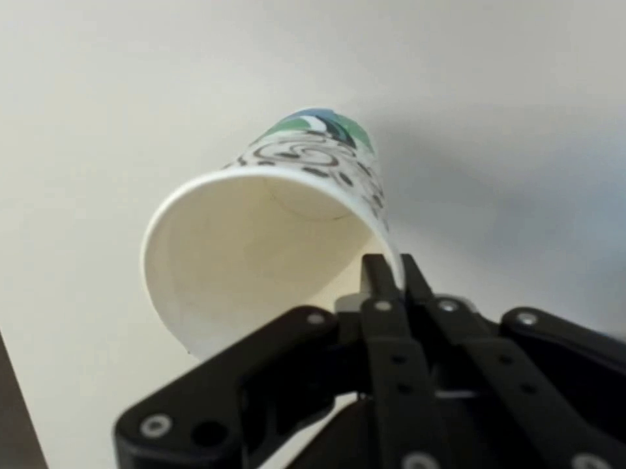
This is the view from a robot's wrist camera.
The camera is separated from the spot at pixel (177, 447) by 0.08 m.
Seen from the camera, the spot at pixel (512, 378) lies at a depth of 0.09 m.
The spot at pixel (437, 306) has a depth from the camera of 0.13 m.
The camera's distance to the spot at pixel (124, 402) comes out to 0.38 m.
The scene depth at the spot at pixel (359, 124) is 0.27 m.
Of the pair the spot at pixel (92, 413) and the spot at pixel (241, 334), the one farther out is the spot at pixel (92, 413).
